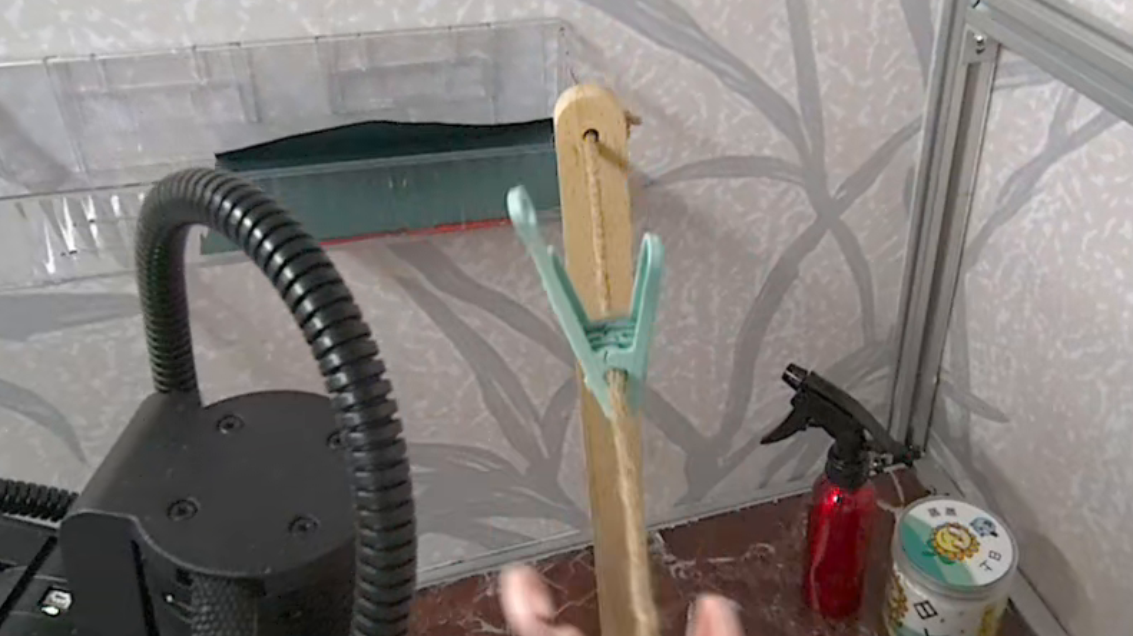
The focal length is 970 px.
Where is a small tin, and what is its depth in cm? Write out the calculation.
Position in the image: (954, 549)
Edges: (893, 577), (1006, 596)
Size in the image = sqrt((1006 - 893)^2 + (596 - 577)^2) = 115 px
True size ≈ 7.5 cm
Distance = focal length * true size / size in the image = 970 * 7.5 / 115 = 63.3 cm
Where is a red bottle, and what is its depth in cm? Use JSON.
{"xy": [860, 449], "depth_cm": 66.6}
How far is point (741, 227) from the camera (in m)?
0.758
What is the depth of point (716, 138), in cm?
71.3
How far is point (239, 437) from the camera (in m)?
0.232
